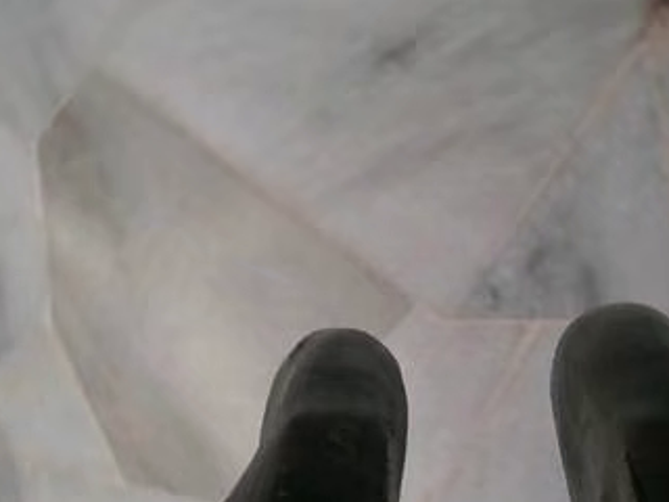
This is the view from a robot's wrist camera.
Q: What's the z-distance of the spot at x=201, y=413 from the camera (cm)? Digits only.
A: 69.1
Q: What is the depth value of the spot at x=578, y=103 (cm)? Digits only.
A: 66.1
Q: Distance of the spot at x=360, y=47 from the lens (cm)? Digits only.
A: 70.3
Q: What's the distance from my viewpoint to the spot at x=513, y=147 (cm)? Digits only.
A: 66.6
